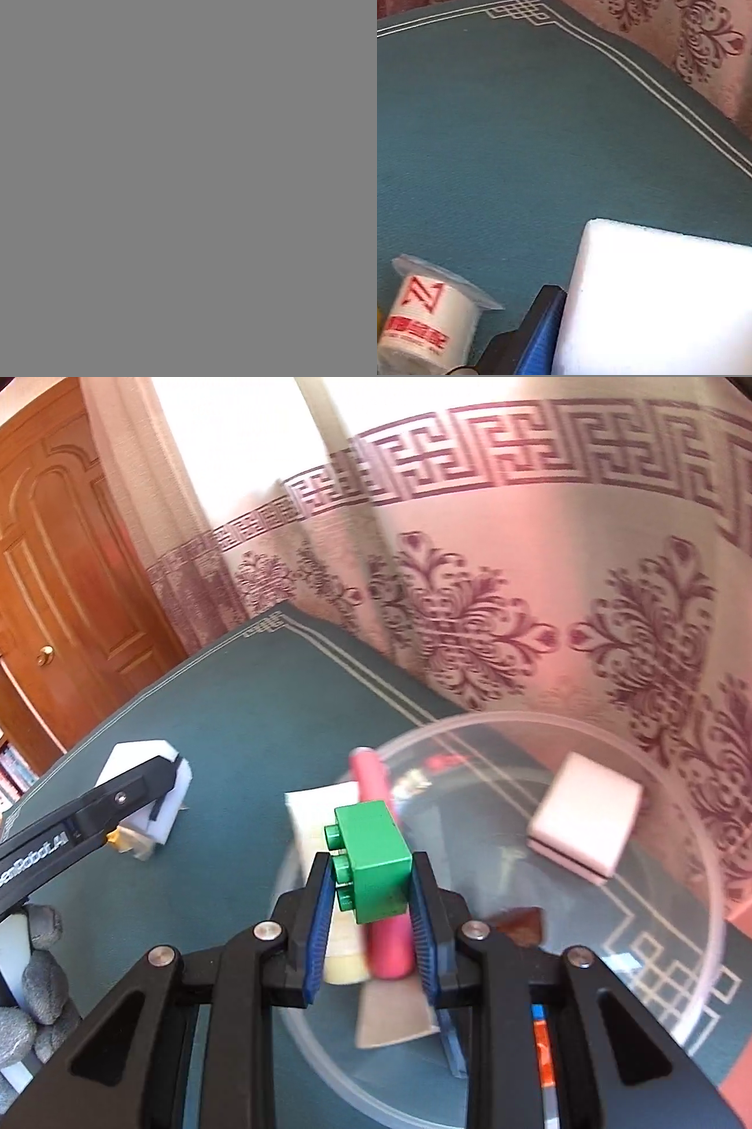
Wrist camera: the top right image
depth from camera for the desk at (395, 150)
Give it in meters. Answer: ~0.289 meters
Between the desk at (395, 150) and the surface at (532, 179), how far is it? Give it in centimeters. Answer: ~10.4 centimeters
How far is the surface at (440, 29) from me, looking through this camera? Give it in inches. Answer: ~17.1 inches
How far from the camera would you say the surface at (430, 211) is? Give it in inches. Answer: ~9.9 inches
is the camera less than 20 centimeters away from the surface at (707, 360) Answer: yes
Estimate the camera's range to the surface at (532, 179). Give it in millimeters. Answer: ~275 millimeters
